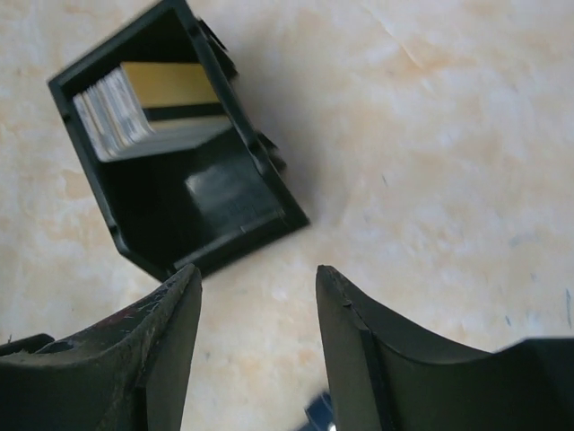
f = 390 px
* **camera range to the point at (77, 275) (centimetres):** 35.4
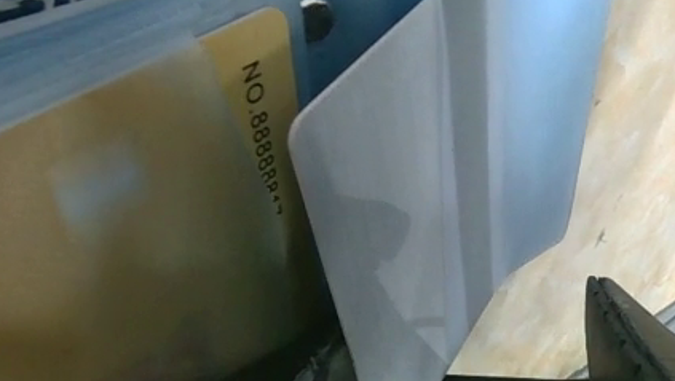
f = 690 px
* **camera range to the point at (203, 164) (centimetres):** 9.1
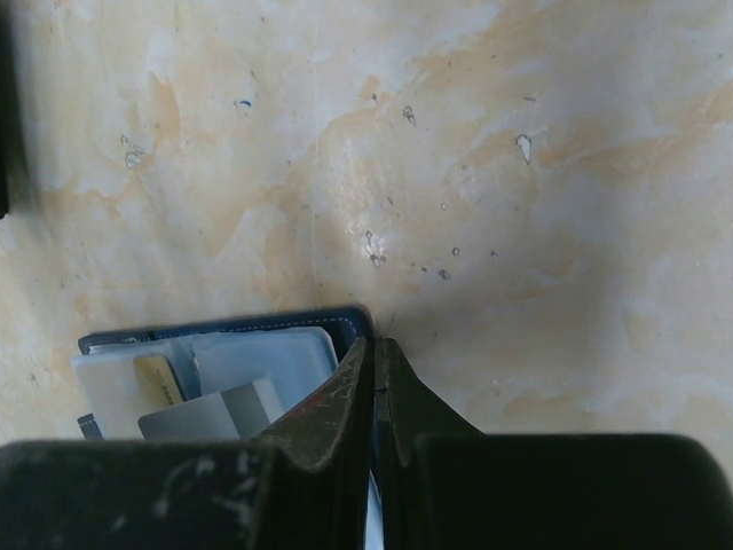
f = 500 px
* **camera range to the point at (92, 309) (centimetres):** 22.7
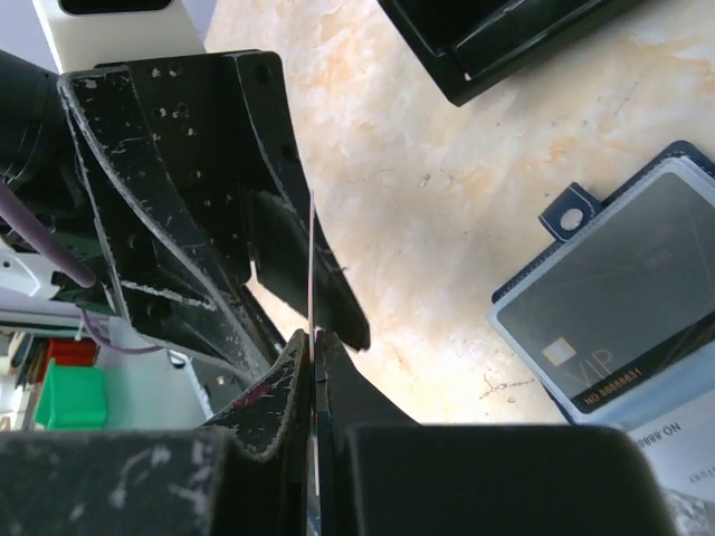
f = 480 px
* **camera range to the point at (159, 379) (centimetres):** 59.1
